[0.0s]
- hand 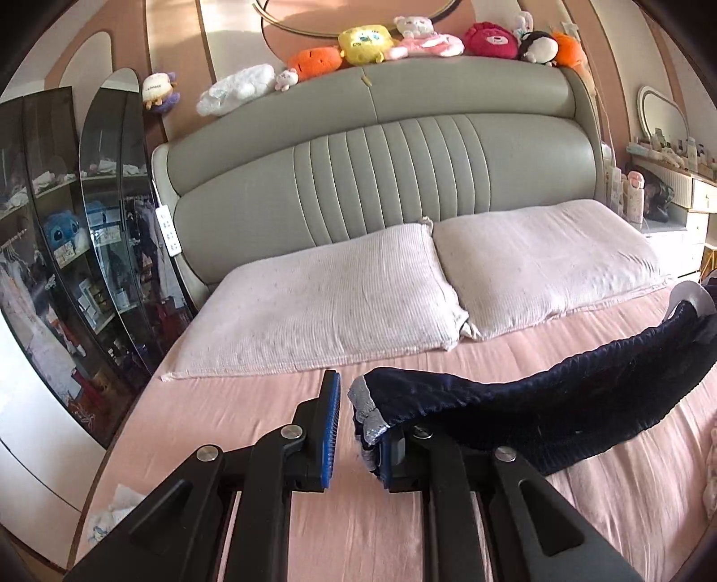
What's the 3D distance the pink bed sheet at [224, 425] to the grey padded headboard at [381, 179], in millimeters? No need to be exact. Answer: 696 mm
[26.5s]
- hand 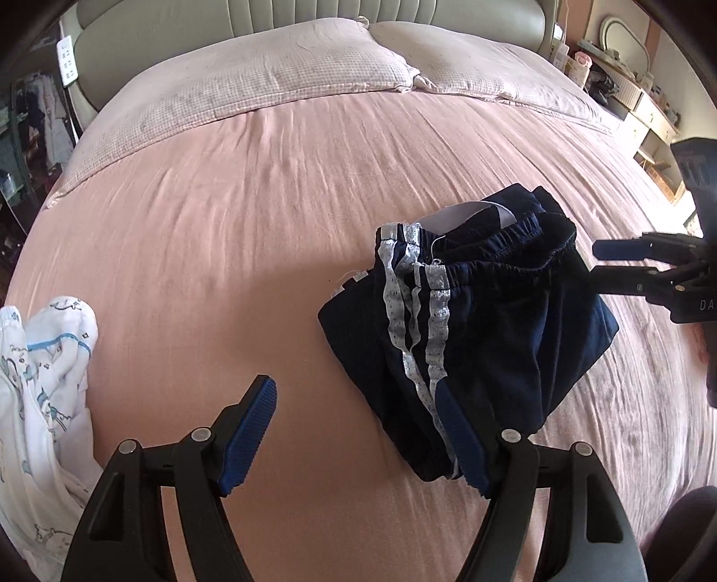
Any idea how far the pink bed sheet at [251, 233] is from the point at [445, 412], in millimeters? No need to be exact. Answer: 186 mm
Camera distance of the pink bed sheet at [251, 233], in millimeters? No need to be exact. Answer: 203 mm
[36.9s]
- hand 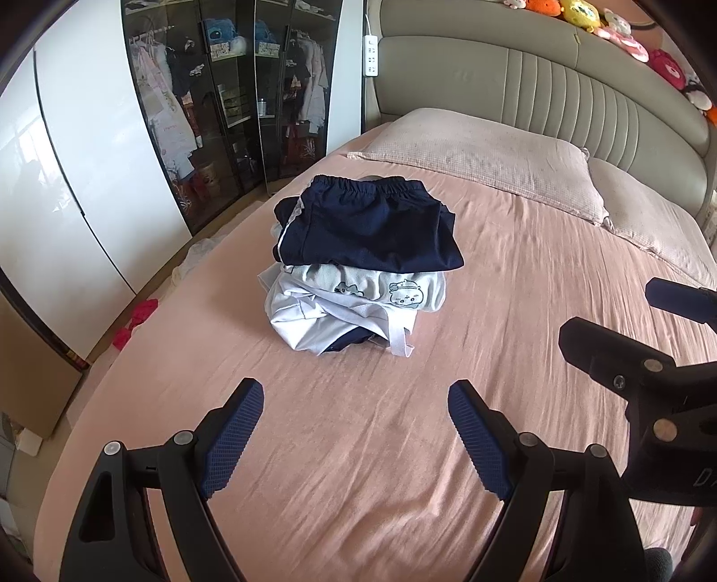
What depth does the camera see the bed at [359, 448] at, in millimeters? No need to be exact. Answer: 248 mm
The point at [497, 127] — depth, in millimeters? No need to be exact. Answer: 685 mm
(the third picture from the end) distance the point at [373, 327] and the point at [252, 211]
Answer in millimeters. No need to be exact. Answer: 538 mm
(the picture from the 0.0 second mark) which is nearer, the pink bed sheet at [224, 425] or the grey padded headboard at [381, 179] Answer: the pink bed sheet
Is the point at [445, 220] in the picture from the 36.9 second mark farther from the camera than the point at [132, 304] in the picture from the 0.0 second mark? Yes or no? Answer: no
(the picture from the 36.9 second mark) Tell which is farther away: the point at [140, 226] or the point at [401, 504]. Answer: the point at [140, 226]
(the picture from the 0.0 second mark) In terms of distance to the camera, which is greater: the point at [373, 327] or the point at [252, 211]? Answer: the point at [252, 211]
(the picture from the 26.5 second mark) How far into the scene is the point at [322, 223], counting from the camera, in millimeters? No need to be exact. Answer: 206 mm
